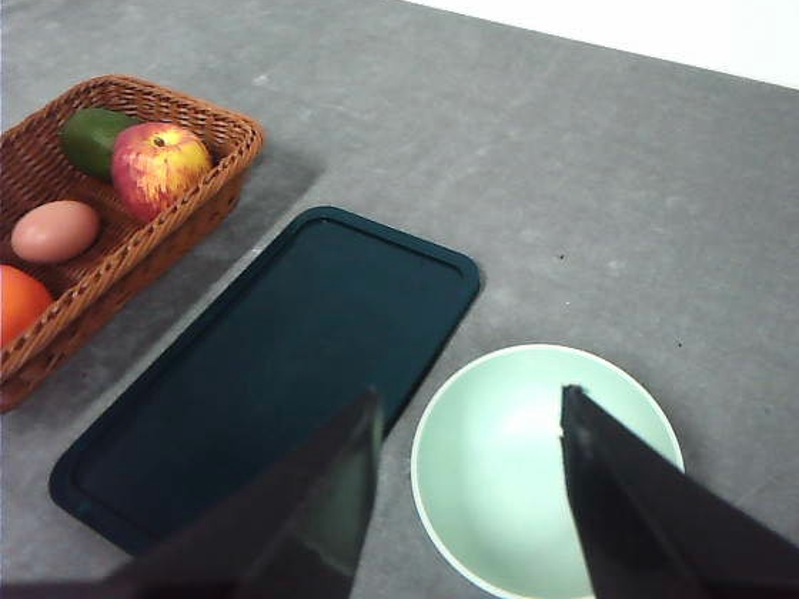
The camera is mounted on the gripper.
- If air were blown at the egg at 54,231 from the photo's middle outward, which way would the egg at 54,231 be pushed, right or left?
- Left.
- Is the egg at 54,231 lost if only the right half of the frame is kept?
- Yes.
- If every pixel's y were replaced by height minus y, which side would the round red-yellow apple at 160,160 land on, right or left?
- Left.
